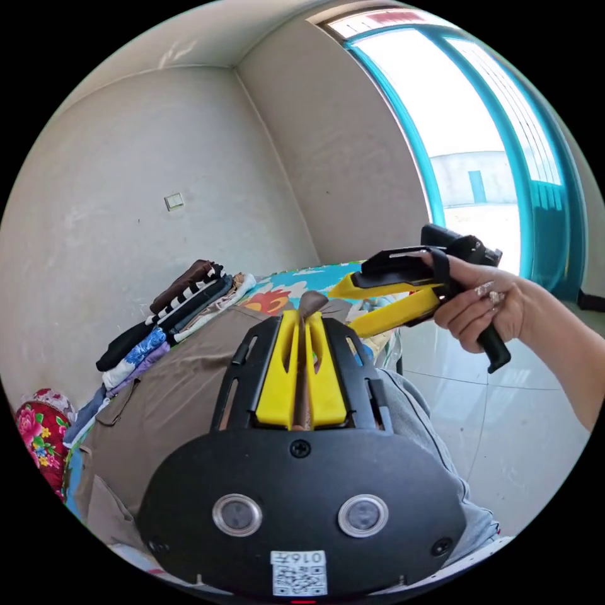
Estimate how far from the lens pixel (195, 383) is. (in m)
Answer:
The depth is 0.34 meters.
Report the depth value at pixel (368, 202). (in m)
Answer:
Roughly 1.49 meters from the viewpoint.
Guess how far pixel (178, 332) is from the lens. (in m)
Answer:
About 0.82 meters.
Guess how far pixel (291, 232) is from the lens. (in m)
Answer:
Pixel (291, 232) sits about 1.94 meters away.
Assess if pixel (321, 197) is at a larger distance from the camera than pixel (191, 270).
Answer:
Yes
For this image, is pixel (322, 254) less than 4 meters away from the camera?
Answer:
Yes
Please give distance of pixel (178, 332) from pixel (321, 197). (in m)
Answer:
About 1.89 meters apart.
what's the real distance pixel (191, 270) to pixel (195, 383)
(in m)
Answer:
Best guess: 1.00 meters.
